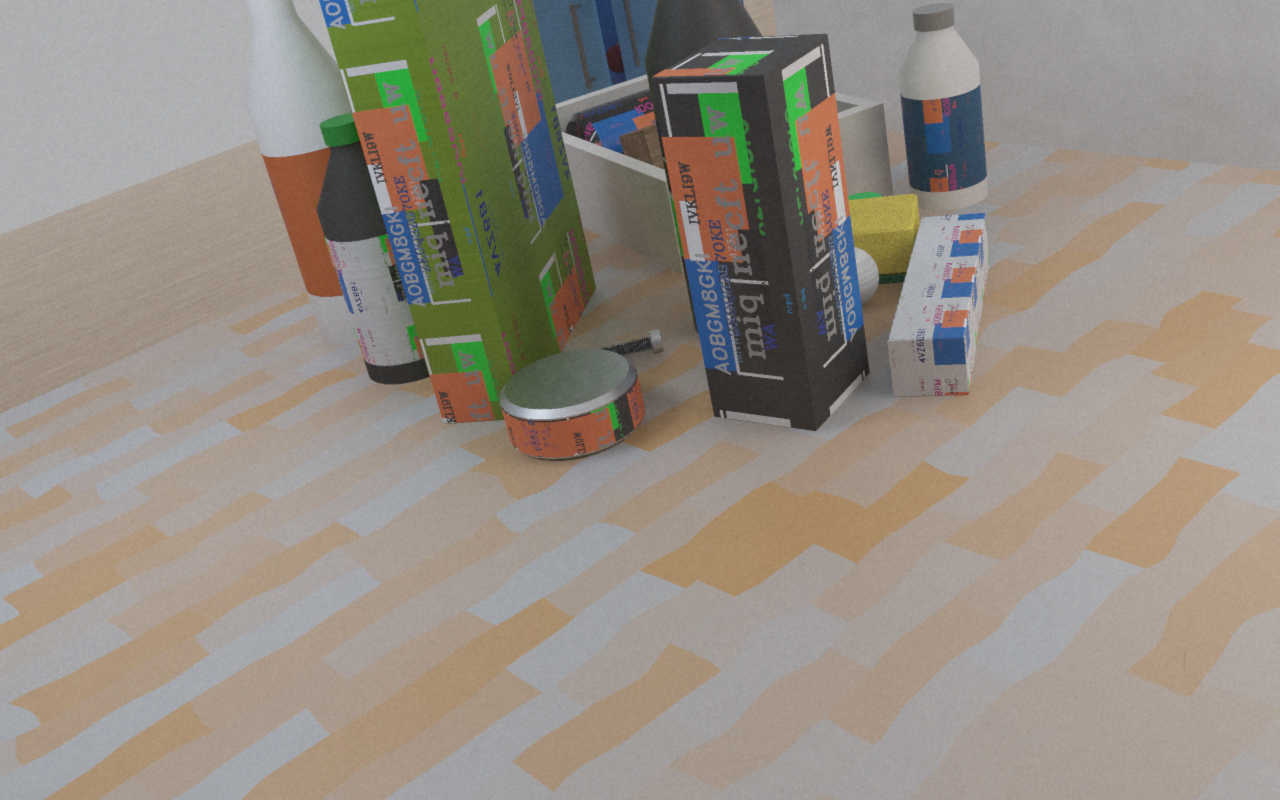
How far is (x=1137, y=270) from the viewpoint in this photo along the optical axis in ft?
2.83

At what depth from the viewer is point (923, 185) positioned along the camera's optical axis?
101.8 cm

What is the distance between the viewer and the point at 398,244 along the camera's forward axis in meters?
0.80

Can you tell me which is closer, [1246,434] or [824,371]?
[1246,434]

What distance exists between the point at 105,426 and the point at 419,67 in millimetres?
399

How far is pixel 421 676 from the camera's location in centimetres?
62.5

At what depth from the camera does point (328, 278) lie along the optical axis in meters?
0.98

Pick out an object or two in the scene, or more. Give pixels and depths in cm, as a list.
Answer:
- can (572, 404): 76.8 cm
- bolt (640, 344): 88.4 cm

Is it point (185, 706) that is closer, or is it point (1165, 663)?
point (1165, 663)

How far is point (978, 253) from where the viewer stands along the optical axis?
2.763 ft

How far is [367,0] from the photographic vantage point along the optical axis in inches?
28.65

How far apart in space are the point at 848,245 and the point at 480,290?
0.22 metres

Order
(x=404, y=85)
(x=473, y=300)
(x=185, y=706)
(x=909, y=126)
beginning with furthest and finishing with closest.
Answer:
(x=909, y=126)
(x=473, y=300)
(x=404, y=85)
(x=185, y=706)

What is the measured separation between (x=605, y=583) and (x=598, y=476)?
0.352ft

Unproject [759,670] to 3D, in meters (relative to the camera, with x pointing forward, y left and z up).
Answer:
(0.582, -0.053, -0.119)

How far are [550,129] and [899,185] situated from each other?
1.038 feet

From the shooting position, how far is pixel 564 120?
4.030 ft

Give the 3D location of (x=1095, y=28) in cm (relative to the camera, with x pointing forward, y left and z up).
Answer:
(121.4, -41.7, 34.0)
